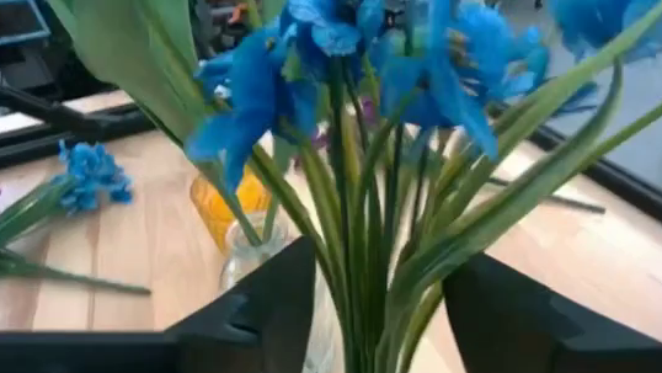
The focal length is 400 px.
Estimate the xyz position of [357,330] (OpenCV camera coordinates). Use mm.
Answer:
(7, 35, 97)

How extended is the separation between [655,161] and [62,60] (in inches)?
126.21

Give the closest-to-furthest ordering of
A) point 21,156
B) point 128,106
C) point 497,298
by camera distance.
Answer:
point 497,298 → point 21,156 → point 128,106

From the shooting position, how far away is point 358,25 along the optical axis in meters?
0.08

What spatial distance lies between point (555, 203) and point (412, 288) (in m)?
0.36

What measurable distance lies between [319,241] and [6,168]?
1.990 ft

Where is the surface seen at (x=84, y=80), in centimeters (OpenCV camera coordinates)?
(-153.1, -65.8, 249.6)

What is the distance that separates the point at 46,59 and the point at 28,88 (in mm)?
200

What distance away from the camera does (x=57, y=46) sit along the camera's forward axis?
2.34 meters

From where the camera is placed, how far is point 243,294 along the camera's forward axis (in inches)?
2.76

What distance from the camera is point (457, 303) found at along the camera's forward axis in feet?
0.30

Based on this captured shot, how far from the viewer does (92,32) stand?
13.8cm

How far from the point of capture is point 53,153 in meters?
0.55

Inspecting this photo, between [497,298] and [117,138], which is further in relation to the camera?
[117,138]

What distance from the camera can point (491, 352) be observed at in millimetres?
76

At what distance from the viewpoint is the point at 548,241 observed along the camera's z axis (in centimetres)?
35.3

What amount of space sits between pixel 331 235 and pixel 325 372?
0.22 metres

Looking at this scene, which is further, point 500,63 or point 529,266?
point 529,266

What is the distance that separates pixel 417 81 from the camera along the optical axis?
0.08 meters

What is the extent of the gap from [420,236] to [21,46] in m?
2.82

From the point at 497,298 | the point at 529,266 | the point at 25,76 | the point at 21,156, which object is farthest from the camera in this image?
the point at 25,76

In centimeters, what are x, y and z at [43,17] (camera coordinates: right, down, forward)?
(-147.1, -86.4, 205.8)
